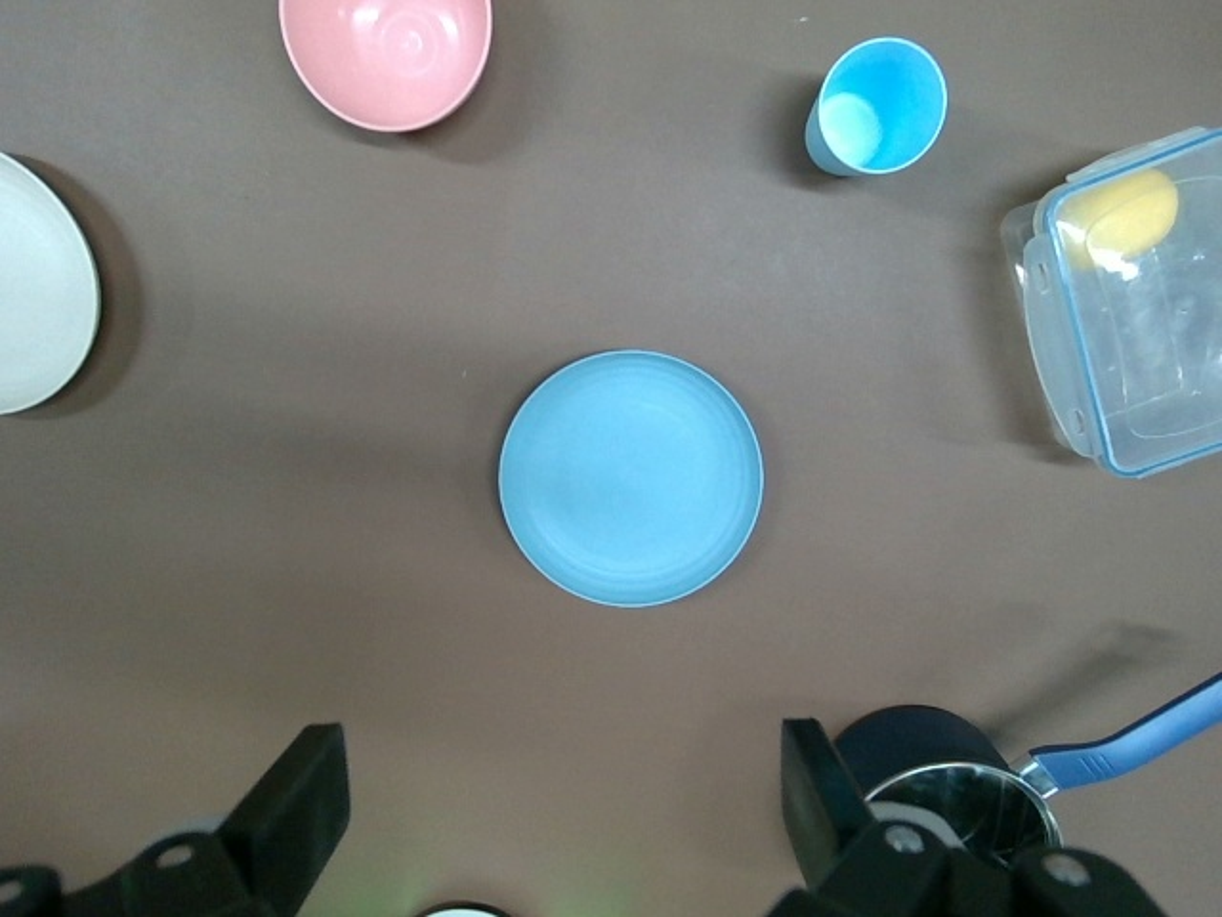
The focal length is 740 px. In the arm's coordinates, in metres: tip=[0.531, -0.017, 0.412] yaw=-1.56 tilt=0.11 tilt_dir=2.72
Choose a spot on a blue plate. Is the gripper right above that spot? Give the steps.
Blue plate: pixel (631, 457)
Where the gripper would land: (620, 422)
Error right in the picture ≈ 0.008 m
Error up in the picture ≈ -0.028 m
Picture right, in the arm's axes = (cos(yaw), sin(yaw)) = (cos(-1.56), sin(-1.56)) = (0.011, -1.000)
Picture up, in the arm's axes = (-sin(yaw), cos(yaw)) = (1.000, 0.011)
Move = error right × picture right + error up × picture up = 0.008 × (0.011, -1.000) + (-0.028) × (1.000, 0.011) = (-0.028, -0.008) m
New position = tip + move = (0.531, -0.017) + (-0.028, -0.008) = (0.503, -0.025) m
Distance to move = √((-0.028)² + (-0.008)²) = 0.029 m
Lined up (within 0.02 m)? 0.029 ≥ 0.02, so no
